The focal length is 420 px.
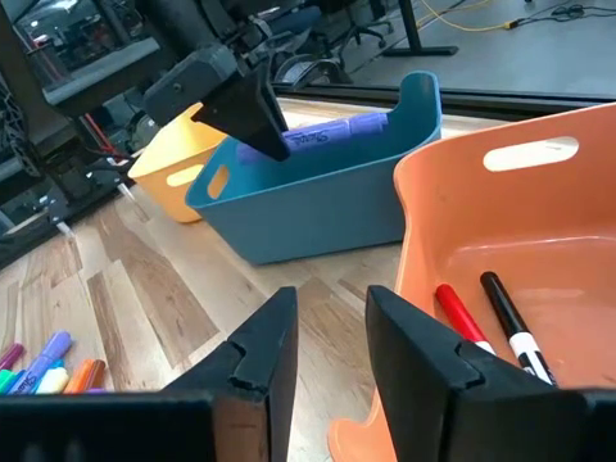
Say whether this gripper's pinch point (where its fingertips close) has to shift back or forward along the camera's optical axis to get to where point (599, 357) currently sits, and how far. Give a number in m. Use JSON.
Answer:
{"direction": "forward", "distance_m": 0.087}

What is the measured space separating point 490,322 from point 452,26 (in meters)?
3.80

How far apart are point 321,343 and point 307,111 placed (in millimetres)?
435

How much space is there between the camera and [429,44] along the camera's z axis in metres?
3.32

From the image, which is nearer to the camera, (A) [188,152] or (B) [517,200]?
(B) [517,200]

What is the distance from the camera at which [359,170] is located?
26.4cm

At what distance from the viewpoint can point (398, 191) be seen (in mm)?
240

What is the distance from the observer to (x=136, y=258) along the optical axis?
0.47m

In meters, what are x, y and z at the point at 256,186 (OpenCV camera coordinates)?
(-0.054, -0.045, 0.427)

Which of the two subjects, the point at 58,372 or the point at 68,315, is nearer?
the point at 58,372

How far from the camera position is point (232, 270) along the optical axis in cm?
37.7

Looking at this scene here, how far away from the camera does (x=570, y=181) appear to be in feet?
0.79

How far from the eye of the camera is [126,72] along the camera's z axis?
3.295 feet

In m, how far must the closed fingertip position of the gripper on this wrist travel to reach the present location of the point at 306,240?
0.21

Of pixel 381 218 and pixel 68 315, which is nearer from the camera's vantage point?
pixel 381 218

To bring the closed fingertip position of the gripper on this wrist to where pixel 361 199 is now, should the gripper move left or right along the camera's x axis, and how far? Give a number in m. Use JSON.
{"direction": "right", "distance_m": 0.028}

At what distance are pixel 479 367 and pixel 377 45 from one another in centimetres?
411.3

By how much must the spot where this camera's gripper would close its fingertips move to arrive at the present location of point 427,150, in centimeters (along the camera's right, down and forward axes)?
(6.4, -6.7, 14.0)

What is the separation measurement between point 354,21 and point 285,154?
3959 mm

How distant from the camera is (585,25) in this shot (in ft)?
8.20

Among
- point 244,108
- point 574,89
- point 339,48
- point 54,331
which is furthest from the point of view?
point 339,48

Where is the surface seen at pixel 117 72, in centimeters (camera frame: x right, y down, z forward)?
(-46.2, -38.4, 99.1)

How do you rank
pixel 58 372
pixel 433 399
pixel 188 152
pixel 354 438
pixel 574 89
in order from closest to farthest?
pixel 433 399
pixel 354 438
pixel 58 372
pixel 188 152
pixel 574 89

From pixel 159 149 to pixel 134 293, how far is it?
0.667 feet

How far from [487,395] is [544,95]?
0.39m

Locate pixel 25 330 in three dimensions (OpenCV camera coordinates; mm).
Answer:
(-308, 108, 439)

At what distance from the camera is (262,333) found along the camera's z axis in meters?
0.08
